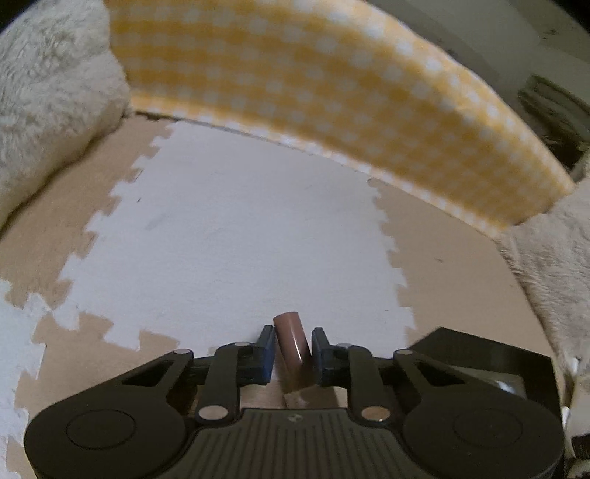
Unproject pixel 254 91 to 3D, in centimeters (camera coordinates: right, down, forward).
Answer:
(-4.8, -21.9, 28.6)

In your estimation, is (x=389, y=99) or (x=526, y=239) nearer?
(x=389, y=99)

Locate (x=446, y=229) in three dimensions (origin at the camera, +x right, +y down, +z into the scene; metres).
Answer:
(0.233, -0.060, 0.375)

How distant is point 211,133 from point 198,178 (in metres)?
0.10

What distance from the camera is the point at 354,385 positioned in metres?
0.07

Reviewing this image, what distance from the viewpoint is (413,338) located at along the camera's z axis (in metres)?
0.23

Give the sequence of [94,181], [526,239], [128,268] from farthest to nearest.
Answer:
[526,239] > [94,181] > [128,268]

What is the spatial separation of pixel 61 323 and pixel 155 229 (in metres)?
0.10

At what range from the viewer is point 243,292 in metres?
0.20

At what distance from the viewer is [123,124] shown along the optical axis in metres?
0.27

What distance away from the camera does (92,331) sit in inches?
5.34

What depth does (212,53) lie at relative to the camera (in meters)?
0.24

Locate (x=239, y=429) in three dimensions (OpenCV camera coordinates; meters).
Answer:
(-0.013, 0.037, 0.055)

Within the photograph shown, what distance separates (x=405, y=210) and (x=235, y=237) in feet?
0.82

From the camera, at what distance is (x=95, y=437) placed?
0.04m

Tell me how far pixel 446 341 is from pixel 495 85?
195.5 cm

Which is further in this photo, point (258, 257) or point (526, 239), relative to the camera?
point (526, 239)

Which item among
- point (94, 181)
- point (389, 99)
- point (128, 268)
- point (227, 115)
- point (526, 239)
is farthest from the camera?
point (526, 239)

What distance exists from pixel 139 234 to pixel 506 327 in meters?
0.44

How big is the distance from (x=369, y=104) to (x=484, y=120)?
0.16m

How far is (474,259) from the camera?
362 millimetres

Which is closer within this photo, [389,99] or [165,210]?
[165,210]

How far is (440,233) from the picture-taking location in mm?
359
